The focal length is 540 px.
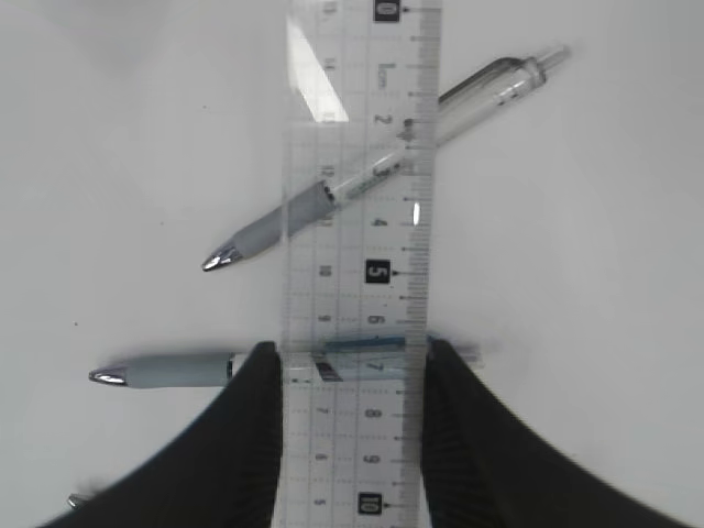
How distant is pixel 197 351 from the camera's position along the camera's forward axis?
213 millimetres

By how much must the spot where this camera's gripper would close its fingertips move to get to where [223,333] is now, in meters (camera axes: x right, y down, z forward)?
(-0.050, 0.010, 0.090)

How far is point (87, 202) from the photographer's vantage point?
0.677 feet

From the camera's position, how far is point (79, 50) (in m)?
0.20

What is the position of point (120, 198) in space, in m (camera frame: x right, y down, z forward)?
(-0.088, -0.017, 0.206)

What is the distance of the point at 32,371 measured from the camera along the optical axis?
8.54 inches

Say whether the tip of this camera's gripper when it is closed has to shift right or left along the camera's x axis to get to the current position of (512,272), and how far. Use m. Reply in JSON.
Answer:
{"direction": "right", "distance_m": 0.061}

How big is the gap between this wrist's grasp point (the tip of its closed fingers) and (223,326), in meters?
0.10

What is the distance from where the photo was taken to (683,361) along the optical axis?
8.19 inches

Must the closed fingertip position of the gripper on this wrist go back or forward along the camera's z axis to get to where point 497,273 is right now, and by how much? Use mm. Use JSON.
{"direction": "forward", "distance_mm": 84}

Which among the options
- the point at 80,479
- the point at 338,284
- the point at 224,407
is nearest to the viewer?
the point at 224,407

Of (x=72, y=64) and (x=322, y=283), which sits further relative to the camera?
(x=72, y=64)

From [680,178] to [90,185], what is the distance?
0.22 meters

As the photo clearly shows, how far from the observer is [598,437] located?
0.21 meters

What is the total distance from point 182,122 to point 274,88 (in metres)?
0.04

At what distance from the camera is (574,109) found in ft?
0.64

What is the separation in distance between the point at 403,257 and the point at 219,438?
0.05 meters

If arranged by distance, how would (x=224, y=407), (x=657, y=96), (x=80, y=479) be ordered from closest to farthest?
(x=224, y=407) → (x=657, y=96) → (x=80, y=479)

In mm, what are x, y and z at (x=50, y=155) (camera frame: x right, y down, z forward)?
(-114, -33, 204)

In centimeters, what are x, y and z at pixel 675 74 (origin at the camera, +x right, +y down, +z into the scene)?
(11.4, -6.0, 19.2)

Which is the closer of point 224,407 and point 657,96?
point 224,407

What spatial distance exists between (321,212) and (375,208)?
11mm

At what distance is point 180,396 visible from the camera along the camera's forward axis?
0.709 ft

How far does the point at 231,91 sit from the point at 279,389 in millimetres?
133

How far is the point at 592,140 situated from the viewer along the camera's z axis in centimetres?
19.7

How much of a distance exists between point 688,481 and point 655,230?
0.10m

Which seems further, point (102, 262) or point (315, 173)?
point (102, 262)
